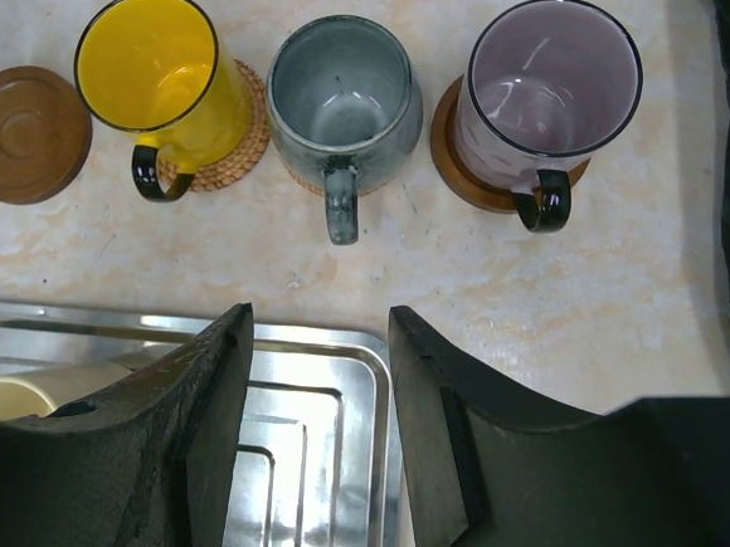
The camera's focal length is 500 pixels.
Query: Which side would I find the grey cup at 342,91 on relative to my fingers, left or right?
Result: I'm going with right.
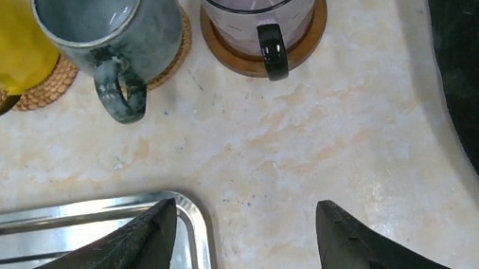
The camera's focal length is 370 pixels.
Query: Which side would I find the woven coaster at 42,96 on relative to my fingers, left or right?
Result: I'm going with left.
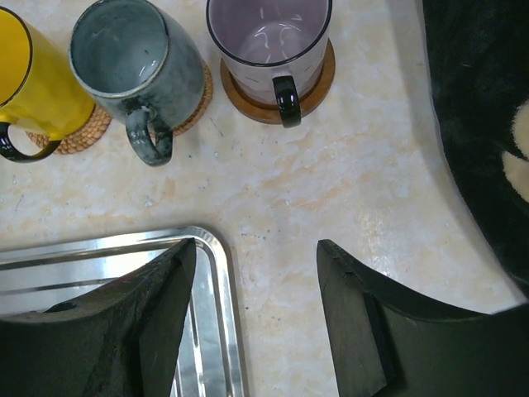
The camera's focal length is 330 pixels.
Query: Which side would I find the yellow cup at 43,99 on relative to my fingers, left or right?
Result: I'm going with left.
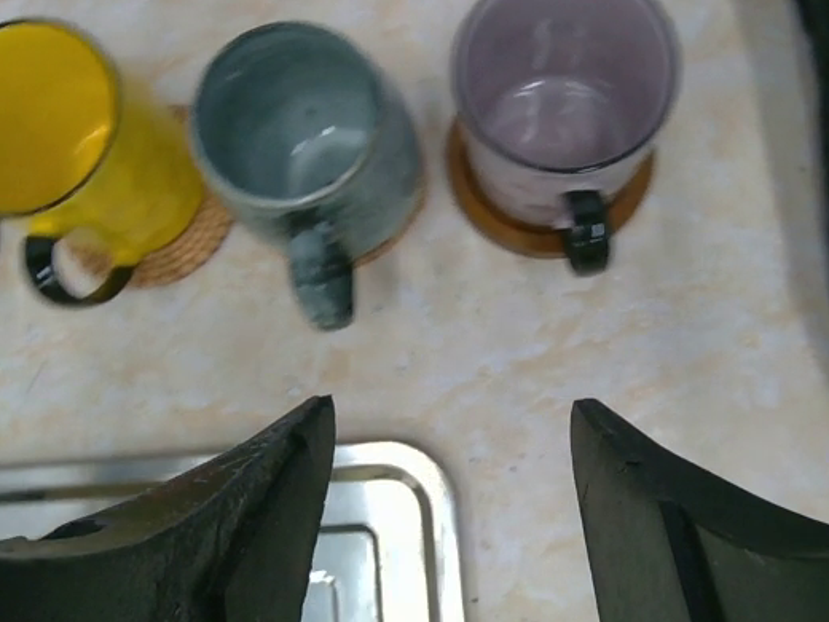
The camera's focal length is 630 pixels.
Query: Which side would I find the pale purple cup at 566,59 on relative to my fingers, left or right?
Result: I'm going with right.
